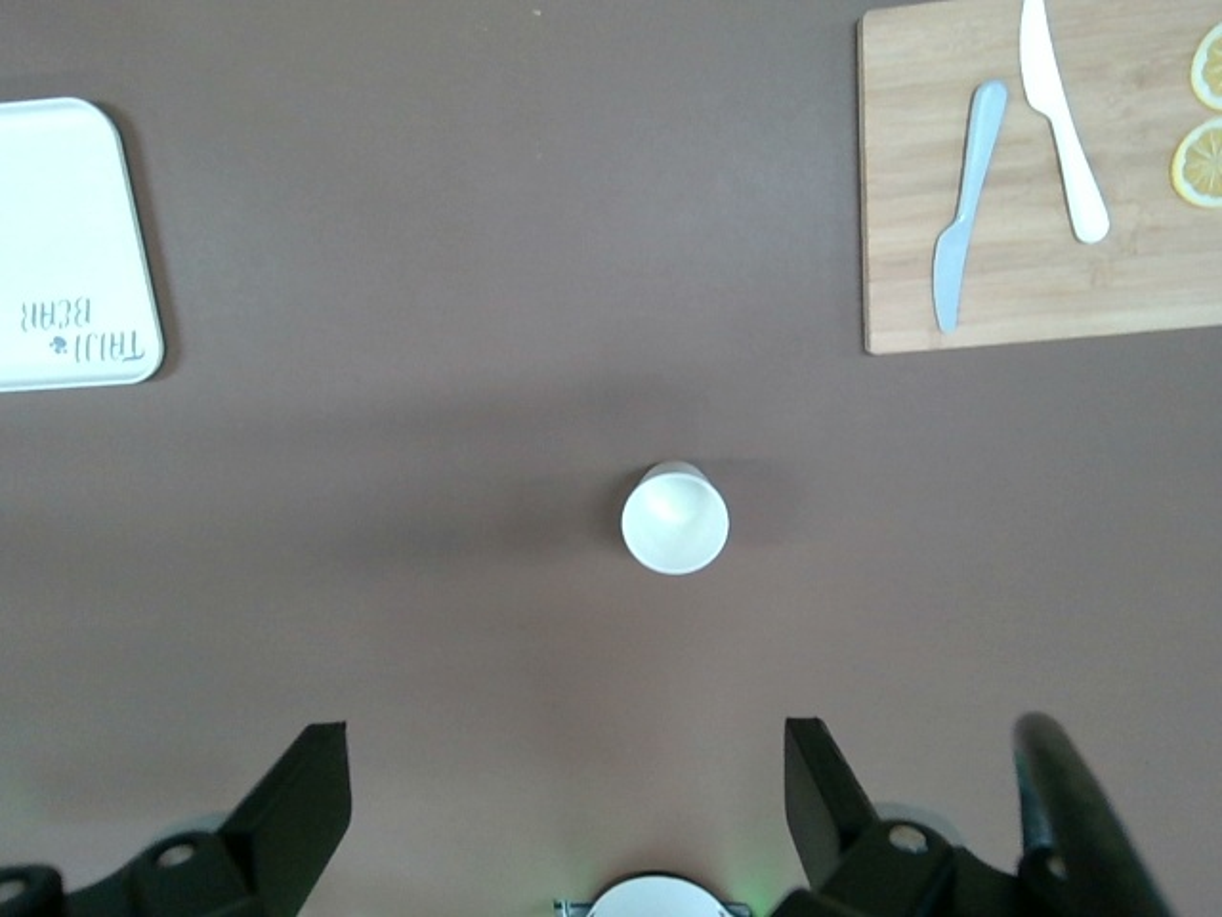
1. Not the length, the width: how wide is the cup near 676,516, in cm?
I'd estimate 7.7 cm.
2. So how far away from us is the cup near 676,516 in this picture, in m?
Around 0.563 m.
